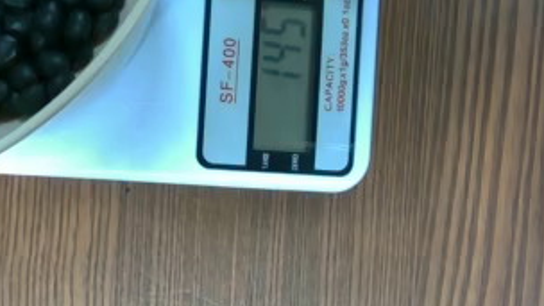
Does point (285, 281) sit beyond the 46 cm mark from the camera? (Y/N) N
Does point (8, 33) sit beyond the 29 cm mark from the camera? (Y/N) N
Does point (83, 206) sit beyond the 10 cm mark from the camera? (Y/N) Y
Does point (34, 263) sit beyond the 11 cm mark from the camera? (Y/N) Y
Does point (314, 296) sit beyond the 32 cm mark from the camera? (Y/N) N
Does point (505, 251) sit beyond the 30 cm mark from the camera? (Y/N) N
